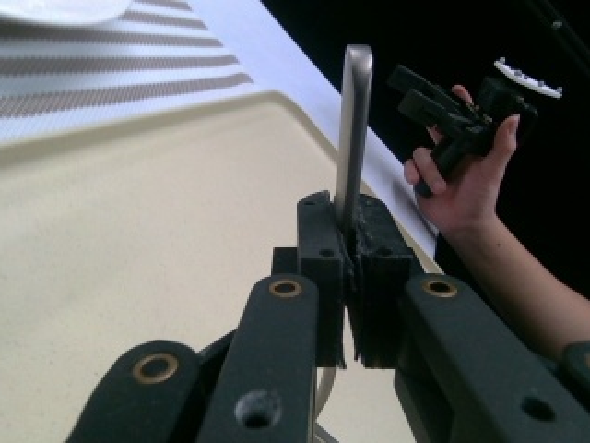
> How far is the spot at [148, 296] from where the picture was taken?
166 millimeters
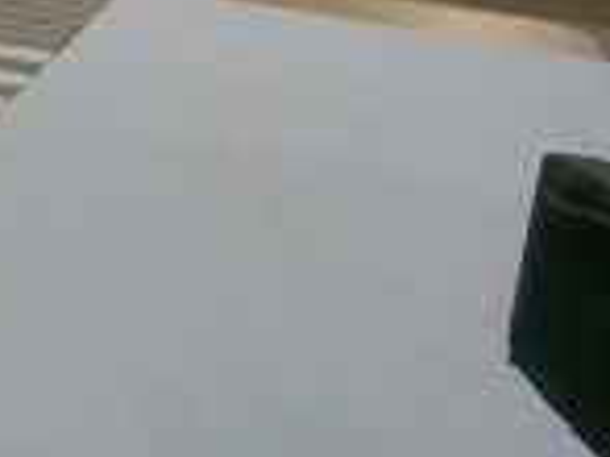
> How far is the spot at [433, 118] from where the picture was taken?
361 millimeters
